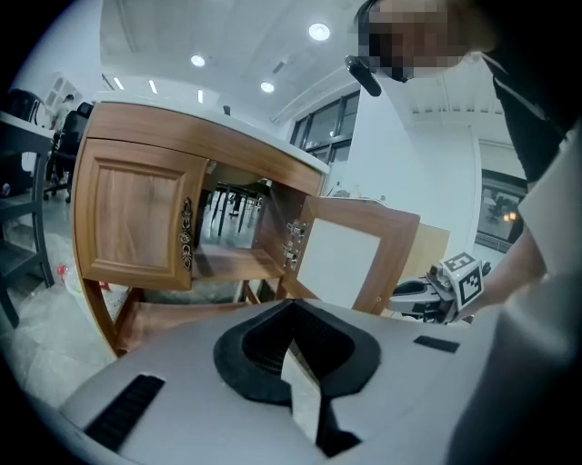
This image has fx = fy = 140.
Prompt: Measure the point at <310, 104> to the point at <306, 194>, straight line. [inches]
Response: 228.5 inches

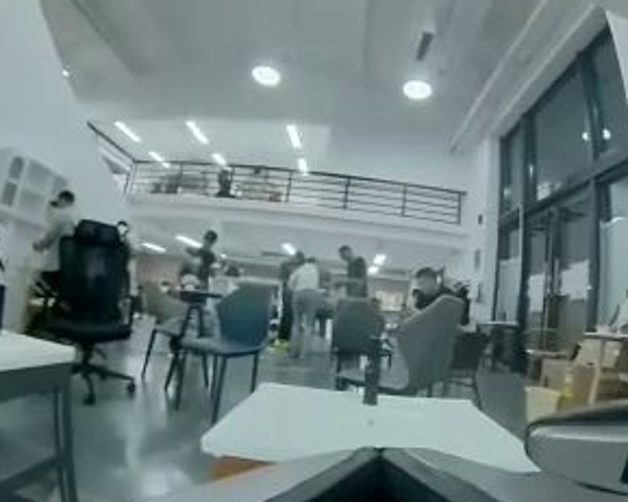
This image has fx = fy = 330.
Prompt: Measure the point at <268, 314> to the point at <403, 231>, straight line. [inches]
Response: 181.9 inches

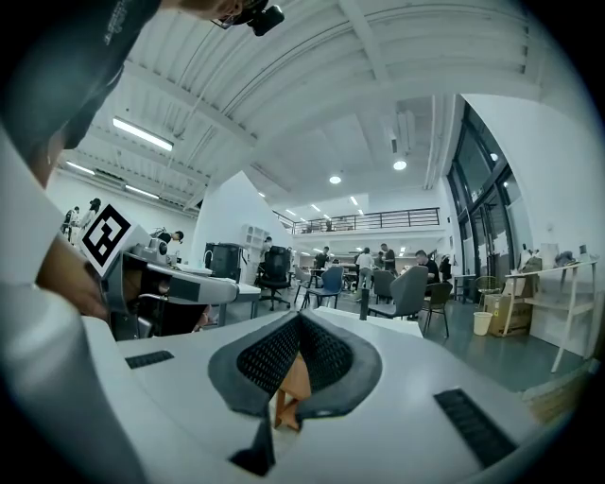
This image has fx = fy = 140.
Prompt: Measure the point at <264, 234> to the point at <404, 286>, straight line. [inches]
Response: 165.8 inches

